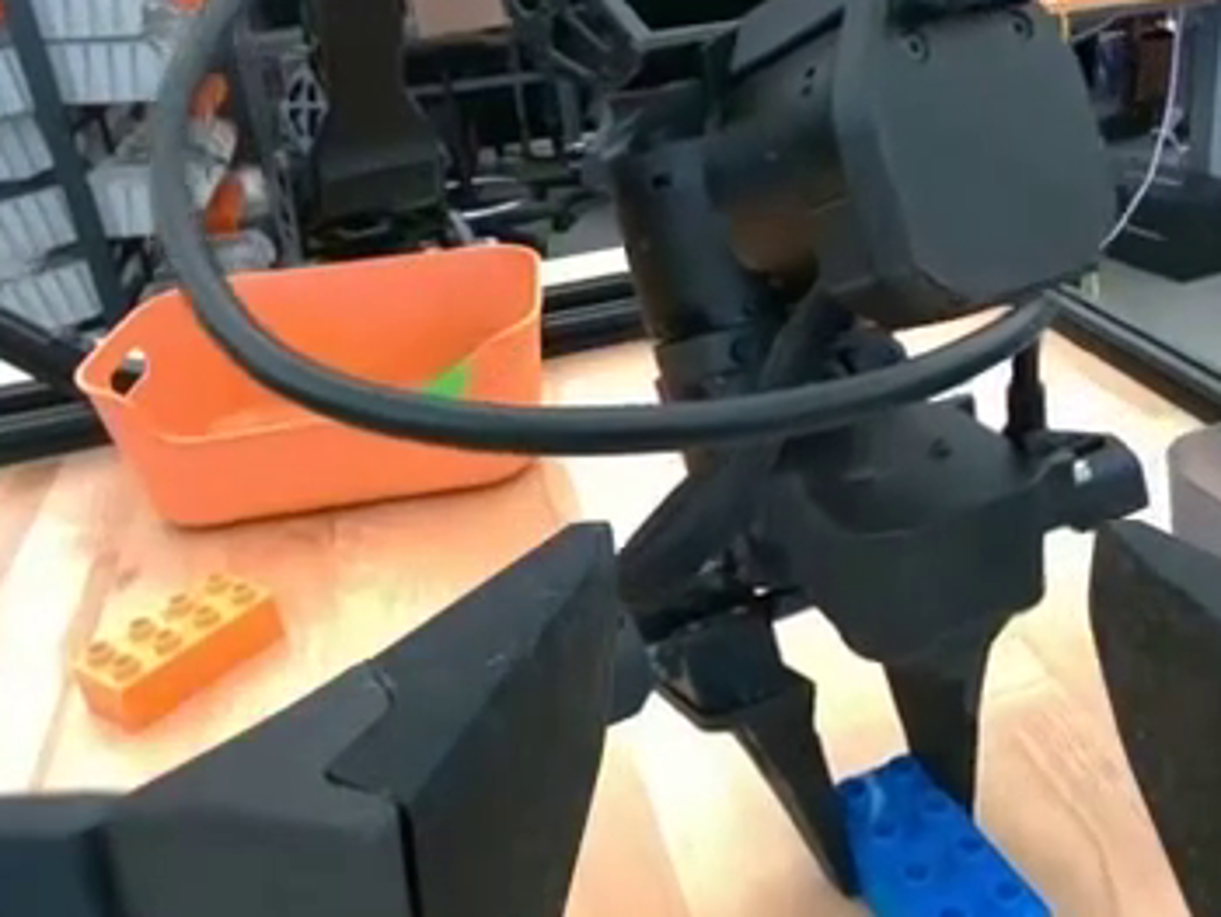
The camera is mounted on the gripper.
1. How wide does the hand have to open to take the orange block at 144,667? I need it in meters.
0.030 meters
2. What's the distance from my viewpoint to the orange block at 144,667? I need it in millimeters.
389 millimeters
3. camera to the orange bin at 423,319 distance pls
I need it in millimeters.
577 millimeters
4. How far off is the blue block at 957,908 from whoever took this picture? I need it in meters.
0.275 meters
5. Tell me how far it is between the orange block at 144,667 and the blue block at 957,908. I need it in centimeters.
28.5 centimeters
